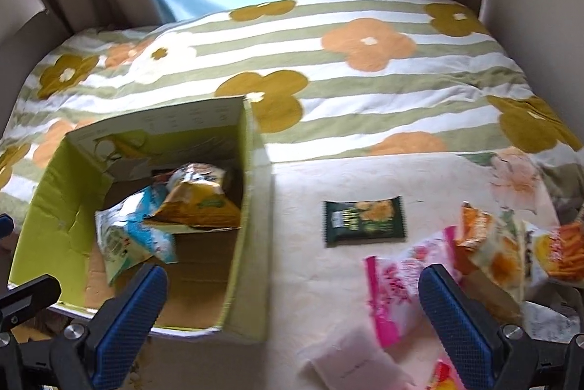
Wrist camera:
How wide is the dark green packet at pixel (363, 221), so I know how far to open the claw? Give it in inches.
About 2.0 inches
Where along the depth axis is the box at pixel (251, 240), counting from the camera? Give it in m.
About 0.253 meters
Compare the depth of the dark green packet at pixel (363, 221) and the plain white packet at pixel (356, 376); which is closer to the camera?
The plain white packet
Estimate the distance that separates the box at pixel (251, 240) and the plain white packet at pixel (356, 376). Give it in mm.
About 161 millimeters
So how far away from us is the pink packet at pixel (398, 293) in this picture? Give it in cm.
About 27.4 centimeters
